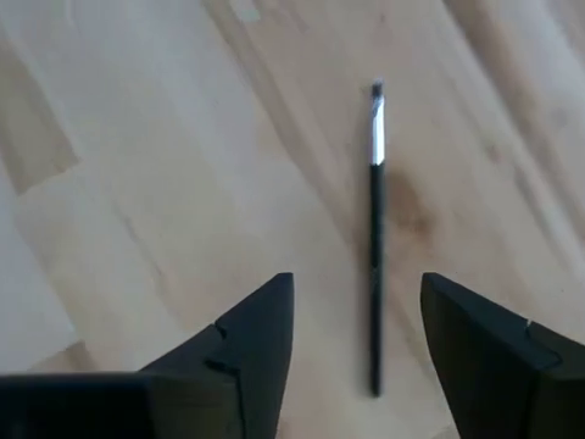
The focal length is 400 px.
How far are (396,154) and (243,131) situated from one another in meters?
0.070

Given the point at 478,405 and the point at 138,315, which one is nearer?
the point at 478,405

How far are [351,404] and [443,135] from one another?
12.8 centimetres

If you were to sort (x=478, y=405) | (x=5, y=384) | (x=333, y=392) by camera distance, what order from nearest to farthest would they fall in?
1. (x=5, y=384)
2. (x=478, y=405)
3. (x=333, y=392)

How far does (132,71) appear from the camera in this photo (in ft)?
0.591

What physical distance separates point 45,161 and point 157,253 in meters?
0.062

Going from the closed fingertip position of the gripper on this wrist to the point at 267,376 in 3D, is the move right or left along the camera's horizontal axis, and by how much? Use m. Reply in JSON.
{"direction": "left", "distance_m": 0.025}

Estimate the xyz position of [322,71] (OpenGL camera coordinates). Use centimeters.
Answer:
(1.4, 6.7, -17.8)

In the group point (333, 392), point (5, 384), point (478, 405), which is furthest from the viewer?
point (333, 392)

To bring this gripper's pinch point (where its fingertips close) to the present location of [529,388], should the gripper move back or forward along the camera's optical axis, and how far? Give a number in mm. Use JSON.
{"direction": "back", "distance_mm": 50}

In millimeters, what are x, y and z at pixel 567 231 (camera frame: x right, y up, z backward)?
(128, -5, -173)

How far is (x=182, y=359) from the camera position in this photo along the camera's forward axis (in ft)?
0.205

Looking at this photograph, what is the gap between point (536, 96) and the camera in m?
0.175

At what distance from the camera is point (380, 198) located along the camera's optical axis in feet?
0.576

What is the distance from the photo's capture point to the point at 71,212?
0.180 metres

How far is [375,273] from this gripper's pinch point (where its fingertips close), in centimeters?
6.9

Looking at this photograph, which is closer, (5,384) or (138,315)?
(5,384)

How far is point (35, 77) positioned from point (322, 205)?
136mm

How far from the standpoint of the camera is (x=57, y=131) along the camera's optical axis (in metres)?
0.180

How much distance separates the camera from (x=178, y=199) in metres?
0.179

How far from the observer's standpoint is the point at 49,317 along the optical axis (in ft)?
0.587

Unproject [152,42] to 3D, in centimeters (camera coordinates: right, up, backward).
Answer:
(-6.1, 7.8, -18.0)

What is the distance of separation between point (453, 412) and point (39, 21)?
217 millimetres

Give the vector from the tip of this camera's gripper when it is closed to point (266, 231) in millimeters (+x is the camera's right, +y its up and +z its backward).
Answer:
(-31, 14, -69)

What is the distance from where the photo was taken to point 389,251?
17.5 centimetres

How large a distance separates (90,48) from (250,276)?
12.2cm
